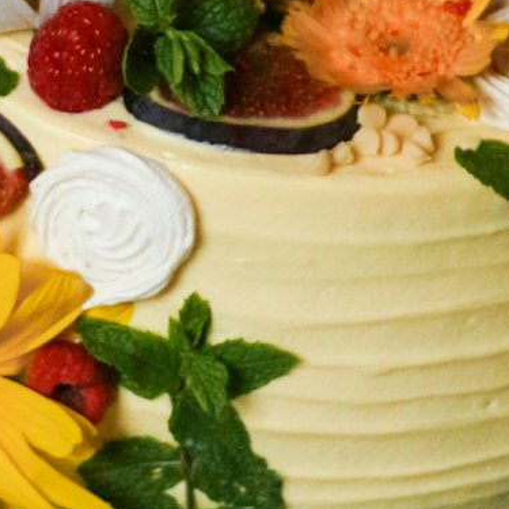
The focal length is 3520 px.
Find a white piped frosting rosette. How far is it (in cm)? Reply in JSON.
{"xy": [114, 221], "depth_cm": 65.2}
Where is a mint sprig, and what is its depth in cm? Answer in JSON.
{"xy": [198, 451], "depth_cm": 67.3}
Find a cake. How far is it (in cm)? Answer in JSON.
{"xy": [257, 87], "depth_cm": 66.8}
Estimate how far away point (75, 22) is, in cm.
65.4
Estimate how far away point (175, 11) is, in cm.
66.7
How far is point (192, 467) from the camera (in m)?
0.68
